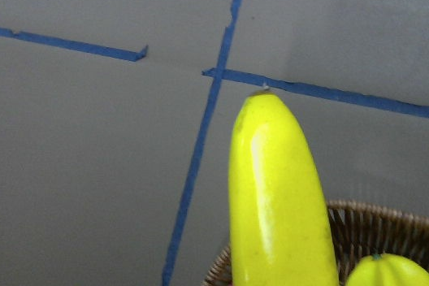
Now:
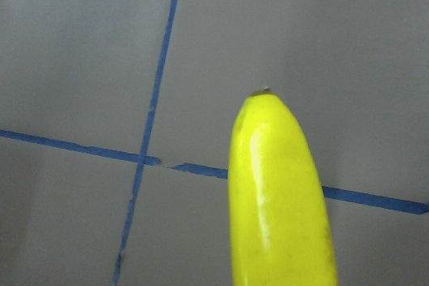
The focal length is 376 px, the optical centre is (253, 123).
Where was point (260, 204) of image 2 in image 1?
moved
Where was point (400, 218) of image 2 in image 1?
[119, 64]
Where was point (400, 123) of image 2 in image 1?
out of view
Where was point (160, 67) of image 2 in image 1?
out of view
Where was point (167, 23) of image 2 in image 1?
out of view
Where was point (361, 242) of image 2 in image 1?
[90, 84]
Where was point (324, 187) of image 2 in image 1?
[72, 41]
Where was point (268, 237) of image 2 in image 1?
moved
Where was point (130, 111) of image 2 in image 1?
out of view
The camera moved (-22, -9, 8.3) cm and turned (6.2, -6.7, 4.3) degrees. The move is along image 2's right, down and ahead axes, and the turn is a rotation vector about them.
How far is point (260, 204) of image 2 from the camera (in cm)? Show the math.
Match in image 1: it moved, so can't triangulate
Depth ≈ 13.7 cm
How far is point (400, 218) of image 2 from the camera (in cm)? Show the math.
Match in image 1: (119, 64)
Lens distortion: small
With the camera's turn undone = (119, 64) rotated by (-6.2, 6.7, -4.3) degrees = (165, 115)
Parallax in x = 165 − 400 = -235 px
Pixels from centre = 165 − 253 = -88 px
Depth = (focal length × move right − pixels from centre × move ahead) / parallax = (376 × (-22) − (-88) × 8.3) / (-235) = (-8272 − (-730.4)) / (-235) = -7541.6 / (-235) = 32.1 cm
